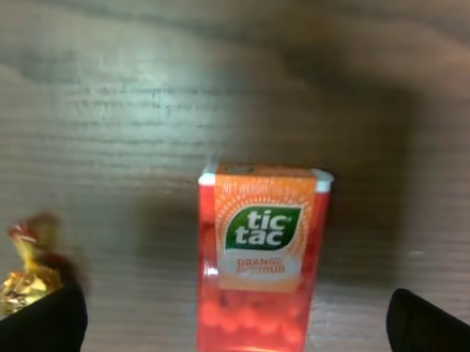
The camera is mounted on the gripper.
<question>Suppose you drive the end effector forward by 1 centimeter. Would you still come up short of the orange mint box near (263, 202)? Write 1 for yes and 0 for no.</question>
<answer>1</answer>
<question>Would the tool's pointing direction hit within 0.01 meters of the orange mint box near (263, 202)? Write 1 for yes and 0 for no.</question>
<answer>0</answer>
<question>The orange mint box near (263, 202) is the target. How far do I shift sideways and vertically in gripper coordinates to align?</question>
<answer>0.009 meters to the right and 0.023 meters up</answer>
